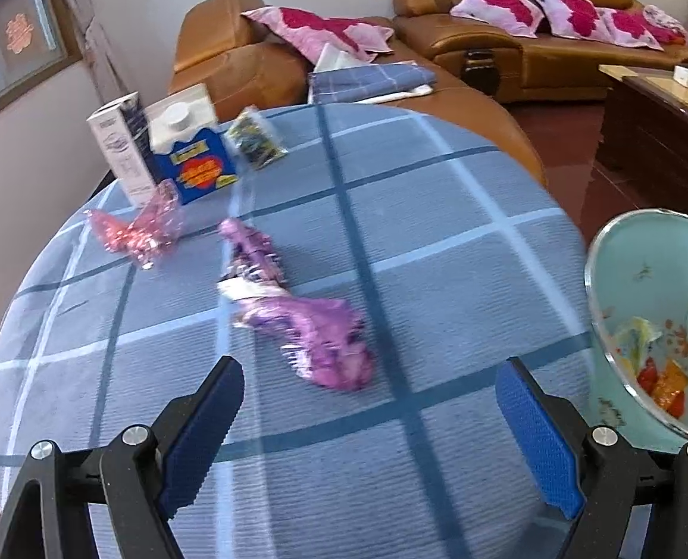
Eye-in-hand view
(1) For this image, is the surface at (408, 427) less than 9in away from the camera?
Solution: yes
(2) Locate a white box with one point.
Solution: (122, 147)
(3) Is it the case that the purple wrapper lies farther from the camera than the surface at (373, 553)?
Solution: yes
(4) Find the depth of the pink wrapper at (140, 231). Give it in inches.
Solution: 12.2in
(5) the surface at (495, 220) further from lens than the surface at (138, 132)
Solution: no
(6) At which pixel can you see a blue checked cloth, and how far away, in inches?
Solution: (428, 207), 11.1in
